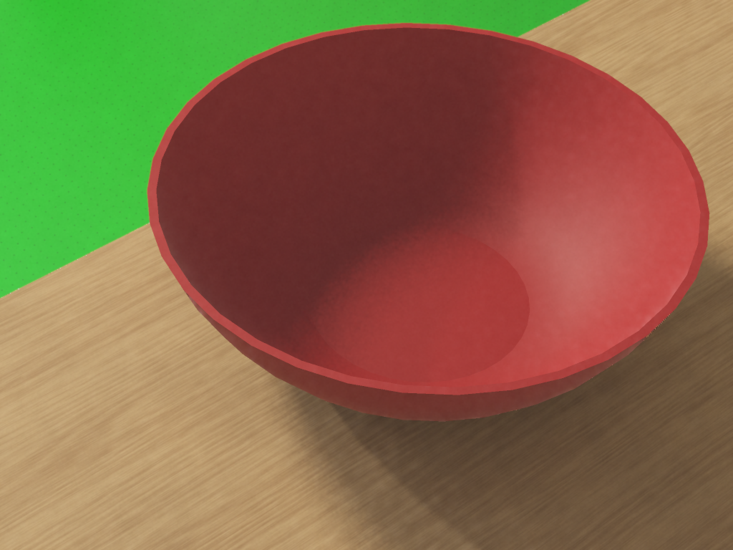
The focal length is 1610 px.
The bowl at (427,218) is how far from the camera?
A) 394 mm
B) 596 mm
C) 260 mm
B) 596 mm

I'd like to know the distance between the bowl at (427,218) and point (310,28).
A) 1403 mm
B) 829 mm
A) 1403 mm

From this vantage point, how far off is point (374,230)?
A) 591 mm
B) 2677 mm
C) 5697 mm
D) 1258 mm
A) 591 mm

